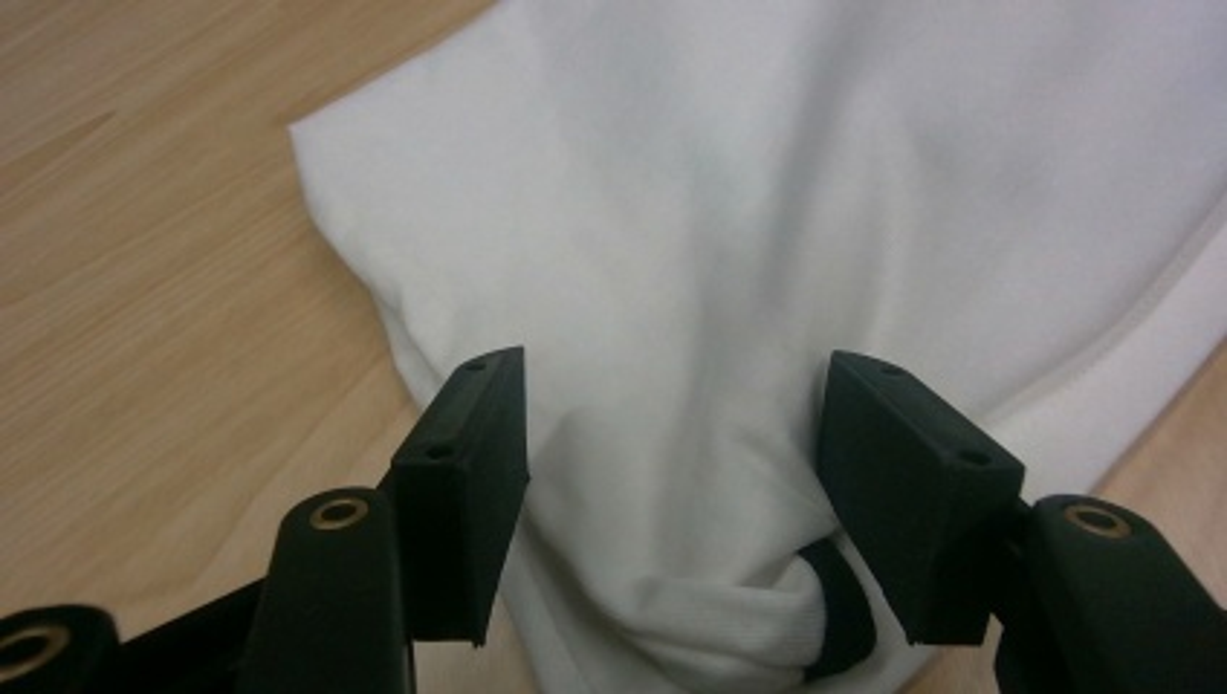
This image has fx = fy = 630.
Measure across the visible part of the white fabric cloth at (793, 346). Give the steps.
Actual span ≈ 15.2 cm
Endpoints: (392, 346), (1213, 346)
Span in pixels = 1213 - 392 = 821 px
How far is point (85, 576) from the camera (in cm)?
12.3
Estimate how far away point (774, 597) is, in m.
0.083
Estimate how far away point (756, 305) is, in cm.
12.3
